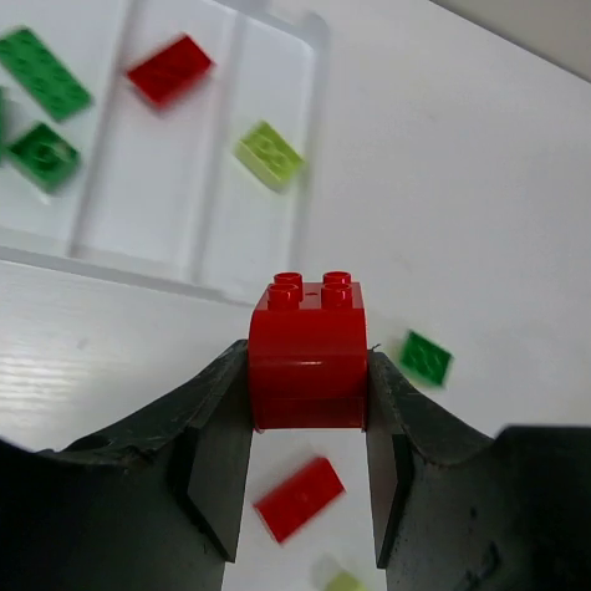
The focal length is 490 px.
Input: If you stuck a marker halfway between the green brick @ (21,52) and the red lego @ (309,351), which side of the marker would the red lego @ (309,351) be on, right or left?
Output: Right.
Input: The green brick @ (21,52) is not as close as the red lego @ (309,351) to which side edge of the photo, left or right?
Output: Right.
Input: If the two objects were slid sideways until they lined up along the camera's line of sight, which would block the other from view, the green brick @ (21,52) or the red lego @ (309,351)?
Output: The red lego.
